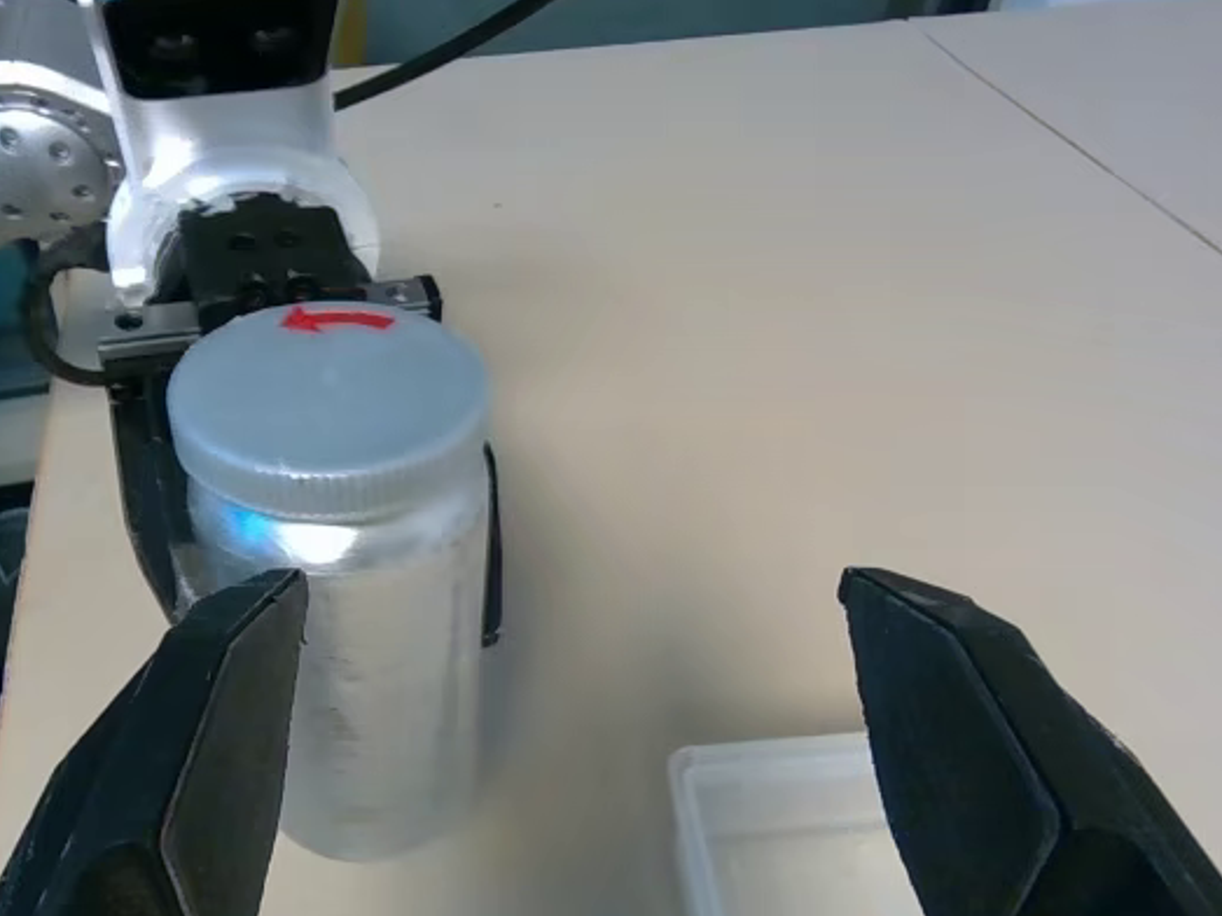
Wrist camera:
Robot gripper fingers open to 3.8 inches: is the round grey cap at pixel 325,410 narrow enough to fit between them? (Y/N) Y
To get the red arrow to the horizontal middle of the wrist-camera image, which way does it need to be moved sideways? right
